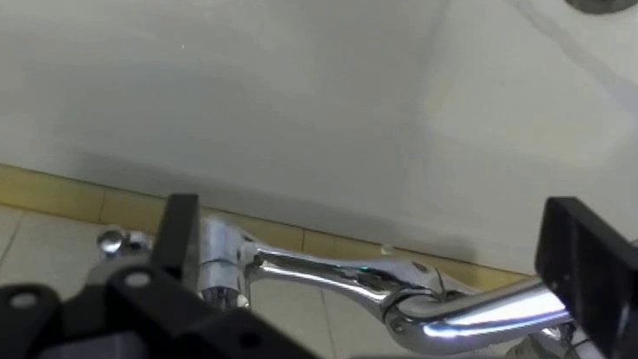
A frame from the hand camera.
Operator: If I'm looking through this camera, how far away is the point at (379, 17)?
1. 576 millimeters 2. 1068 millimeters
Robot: 1. 576 millimeters
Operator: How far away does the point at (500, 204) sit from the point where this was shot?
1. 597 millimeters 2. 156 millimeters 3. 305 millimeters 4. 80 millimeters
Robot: 1. 597 millimeters
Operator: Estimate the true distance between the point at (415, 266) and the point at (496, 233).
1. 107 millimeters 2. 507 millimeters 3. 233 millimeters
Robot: 3. 233 millimeters
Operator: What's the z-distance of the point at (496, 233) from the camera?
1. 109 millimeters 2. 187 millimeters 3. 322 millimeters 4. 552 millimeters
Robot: 4. 552 millimeters
